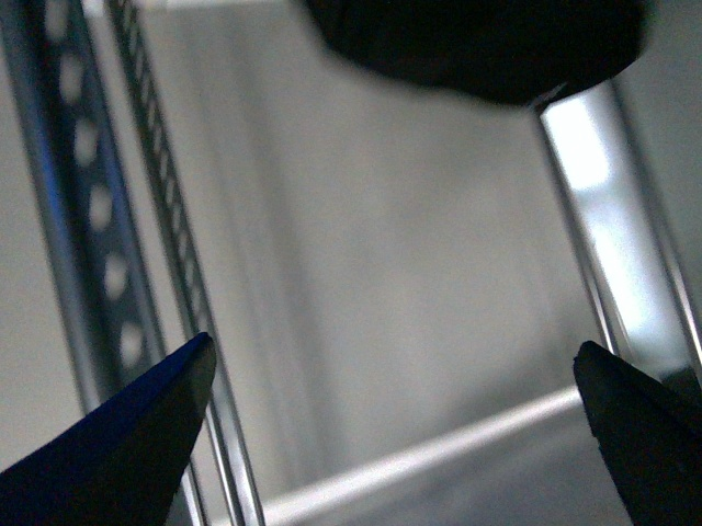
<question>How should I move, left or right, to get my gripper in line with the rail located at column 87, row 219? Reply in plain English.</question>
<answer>To reach the rail located at column 87, row 219, the hand has to go left.</answer>
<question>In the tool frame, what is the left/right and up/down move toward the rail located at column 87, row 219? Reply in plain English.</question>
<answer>To center the rail located at column 87, row 219 on the tool axis, the gripper moves 0.192 metres to the left and 0.054 metres down.</answer>
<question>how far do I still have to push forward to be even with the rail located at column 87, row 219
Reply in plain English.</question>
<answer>In the gripper's forward direction, the gap from the tips to the rail located at column 87, row 219 measures 0.198 metres.</answer>
